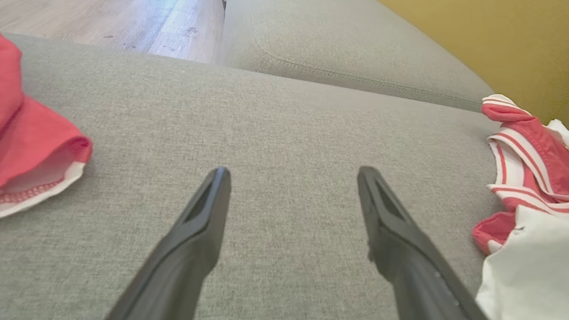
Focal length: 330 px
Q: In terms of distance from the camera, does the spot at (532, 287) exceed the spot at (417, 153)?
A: Nope.
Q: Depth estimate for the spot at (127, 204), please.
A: 16.1 centimetres.
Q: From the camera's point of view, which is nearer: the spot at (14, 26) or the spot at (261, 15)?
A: The spot at (261, 15).
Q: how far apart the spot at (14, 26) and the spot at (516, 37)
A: 147.8 centimetres.
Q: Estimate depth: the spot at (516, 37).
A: 69.3 centimetres.
